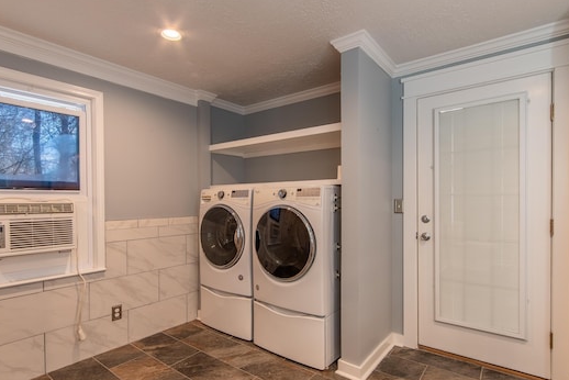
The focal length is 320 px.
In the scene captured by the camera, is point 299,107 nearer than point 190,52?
No

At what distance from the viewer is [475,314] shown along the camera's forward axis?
2.30m

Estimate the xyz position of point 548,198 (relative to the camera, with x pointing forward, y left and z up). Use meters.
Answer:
(2.06, -1.61, -0.05)

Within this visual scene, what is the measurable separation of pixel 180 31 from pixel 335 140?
4.59ft

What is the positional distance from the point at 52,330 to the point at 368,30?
283 centimetres

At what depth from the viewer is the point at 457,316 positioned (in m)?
2.35

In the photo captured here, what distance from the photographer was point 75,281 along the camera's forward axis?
2190 millimetres

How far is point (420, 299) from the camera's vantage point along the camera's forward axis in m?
2.48

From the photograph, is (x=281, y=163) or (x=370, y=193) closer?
(x=370, y=193)

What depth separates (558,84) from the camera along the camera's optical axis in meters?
2.04

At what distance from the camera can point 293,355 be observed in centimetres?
224

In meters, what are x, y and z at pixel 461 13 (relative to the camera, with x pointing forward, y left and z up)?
(1.89, -0.98, 0.98)

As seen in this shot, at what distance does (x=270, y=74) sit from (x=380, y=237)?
157cm

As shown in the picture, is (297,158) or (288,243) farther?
(297,158)

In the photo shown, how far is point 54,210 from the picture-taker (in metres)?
2.05

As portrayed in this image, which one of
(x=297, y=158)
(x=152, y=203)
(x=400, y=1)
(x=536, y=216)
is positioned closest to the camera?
(x=400, y=1)

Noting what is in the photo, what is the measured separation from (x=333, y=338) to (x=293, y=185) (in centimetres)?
109

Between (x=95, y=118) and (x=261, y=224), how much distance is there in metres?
1.48

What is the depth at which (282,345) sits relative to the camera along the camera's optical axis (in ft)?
7.53

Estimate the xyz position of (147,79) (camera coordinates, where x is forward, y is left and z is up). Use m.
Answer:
(2.64, 1.14, 0.91)

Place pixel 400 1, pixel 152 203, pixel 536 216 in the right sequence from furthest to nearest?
pixel 152 203 > pixel 536 216 > pixel 400 1

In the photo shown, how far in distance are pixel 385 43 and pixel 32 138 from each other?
2436 millimetres

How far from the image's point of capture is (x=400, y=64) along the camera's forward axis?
8.31 feet
